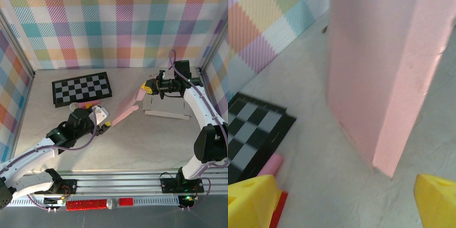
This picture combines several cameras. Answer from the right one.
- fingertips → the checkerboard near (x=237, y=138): 36 centimeters
